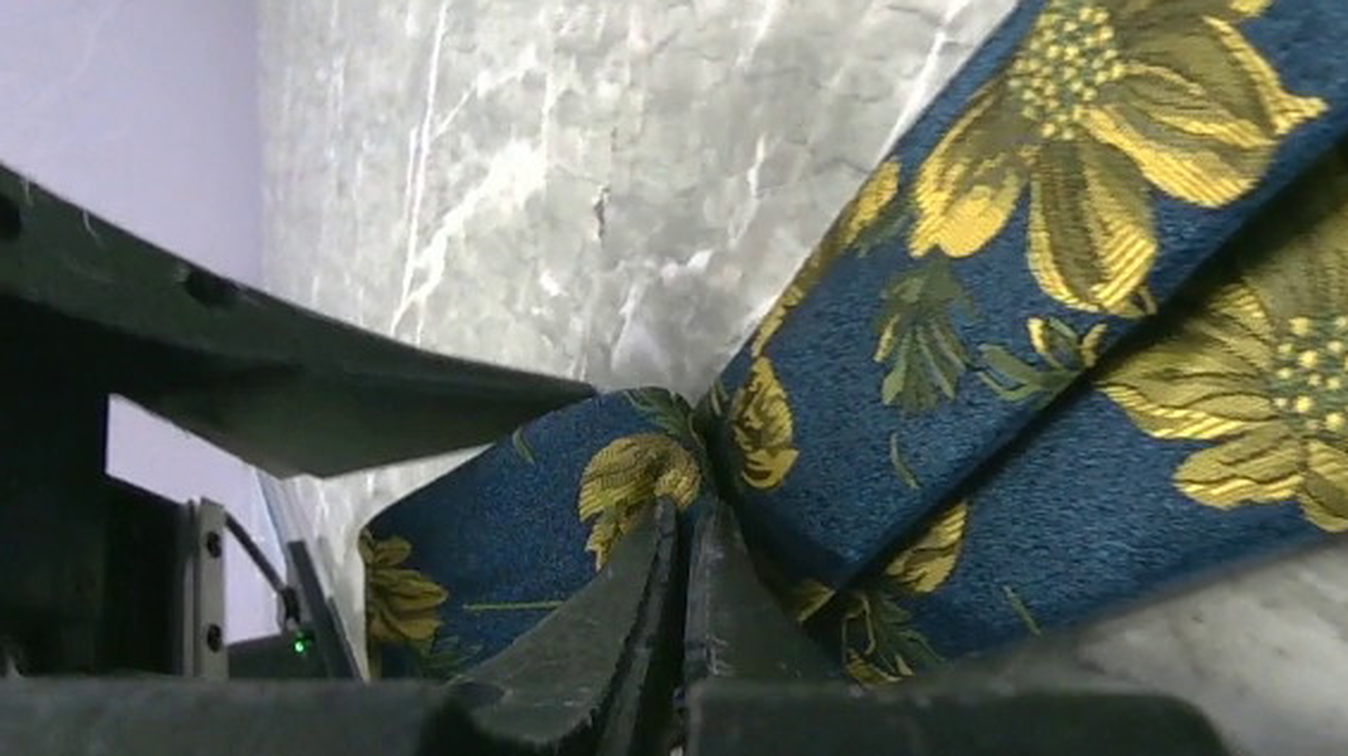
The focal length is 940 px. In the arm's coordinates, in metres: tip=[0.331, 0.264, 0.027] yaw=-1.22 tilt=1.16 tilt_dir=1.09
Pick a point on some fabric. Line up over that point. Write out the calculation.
Fabric: at (1122, 339)
Where the gripper would land: (780, 507)
Error right in the picture ≈ 0.068 m
Error up in the picture ≈ 0.032 m
Picture right, in the arm's axes = (cos(yaw), sin(yaw)) = (cos(-1.22), sin(-1.22)) = (0.344, -0.939)
Picture up, in the arm's axes = (-sin(yaw), cos(yaw)) = (0.939, 0.344)
Move = error right × picture right + error up × picture up = 0.068 × (0.344, -0.939) + 0.032 × (0.939, 0.344) = (0.053, -0.053) m
New position = tip + move = (0.331, 0.264) + (0.053, -0.053) = (0.384, 0.211) m
Distance to move = √(0.053² + (-0.053)²) = 0.075 m
Lined up to begin with (within 0.02 m)? 0.075 ≥ 0.02, so no
